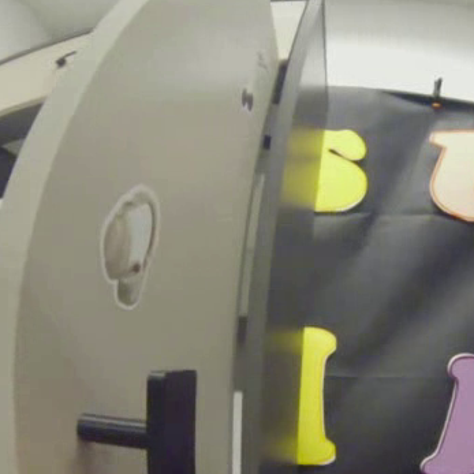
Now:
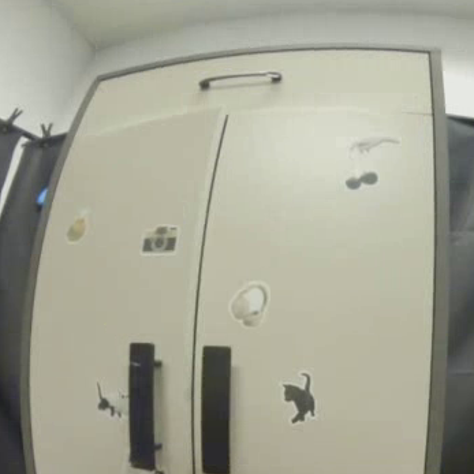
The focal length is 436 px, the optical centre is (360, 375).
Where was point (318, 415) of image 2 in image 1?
hidden
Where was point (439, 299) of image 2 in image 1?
[256, 282]
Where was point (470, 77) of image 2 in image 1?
[420, 52]
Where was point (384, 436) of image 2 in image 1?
hidden
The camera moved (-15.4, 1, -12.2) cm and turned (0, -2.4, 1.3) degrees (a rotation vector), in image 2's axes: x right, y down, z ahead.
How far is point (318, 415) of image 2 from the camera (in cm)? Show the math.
Match in image 1: hidden, so can't triangulate
Depth by eye ≈ 45.1 cm
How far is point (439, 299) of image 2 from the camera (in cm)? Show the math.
Match in image 1: (256, 282)
Lens distortion: too large to triangulate
Depth by eye ≈ 45.3 cm
